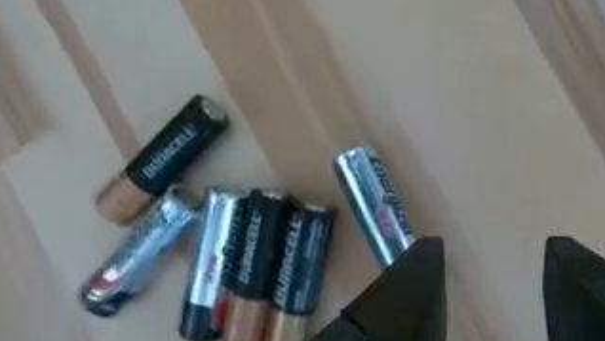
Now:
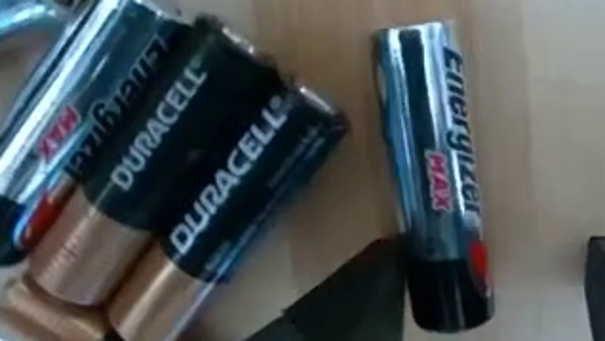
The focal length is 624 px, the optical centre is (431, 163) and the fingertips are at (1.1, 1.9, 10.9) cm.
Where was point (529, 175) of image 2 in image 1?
[447, 203]
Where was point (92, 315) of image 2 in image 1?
out of view
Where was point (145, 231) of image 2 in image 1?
[263, 300]
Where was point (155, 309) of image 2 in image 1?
[281, 338]
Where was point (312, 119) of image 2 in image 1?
[314, 216]
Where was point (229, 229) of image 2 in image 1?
[297, 285]
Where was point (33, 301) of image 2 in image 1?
out of view
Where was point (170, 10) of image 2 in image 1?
[239, 193]
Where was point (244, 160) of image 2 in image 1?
[291, 249]
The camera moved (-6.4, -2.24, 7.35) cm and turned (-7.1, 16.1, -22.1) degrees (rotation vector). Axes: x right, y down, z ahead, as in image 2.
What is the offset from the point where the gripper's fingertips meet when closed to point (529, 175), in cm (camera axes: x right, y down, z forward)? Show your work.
In image 1: (447, 203)
Lens distortion: small
Without the rotation = (447, 203) rotated by (7.1, -16.1, 22.1) degrees = (270, 96)
Shift in x = 270 − 529 = -259 px
Pixels from centre = 270 − 431 = -161 px
Depth = (focal length × move right − pixels from centre × move ahead) ÷ shift = (624 × (-6.4) − (-161) × 7.35) ÷ (-259) = (-3993.6 − (-1183.35)) ÷ (-259) = -2810.25 ÷ (-259) = 10.9 cm
Right of the camera = (x − centre x) × depth ÷ focal length = (529 − 431) × 10.9 ÷ 624 = 1.7 cm
Down from the camera = (y − centre y) × depth ÷ focal length = (175 − 163) × 10.9 ÷ 624 = 0.2 cm
From the fingertips = (right, down, depth) − fingertips = (1.7, 0.2, 10.9) − (1.1, 1.9, 10.9) = (0.6, -1.7, 0.0) cm
If I closed now, would that point be between the fingertips? maybe
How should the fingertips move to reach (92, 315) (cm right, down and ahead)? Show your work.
In image 1: out of view, so can't triangulate
Depth by eye ≈ 9.6 cm
Right of the camera = (x − centre x) × depth ÷ focal length = (92 − 431) × 9.6 ÷ 624 = -5.2 cm
Down from the camera = (y − centre y) × depth ÷ focal length = (315 − 163) × 9.6 ÷ 624 = 2.3 cm
From the fingertips = (right, down, depth) − fingertips = (-5.2, 2.3, 9.6) − (1.1, 1.9, 10.9) = (-6.3, 0.4, -1.3) cm
If I closed now, would that point be between the fingertips? no
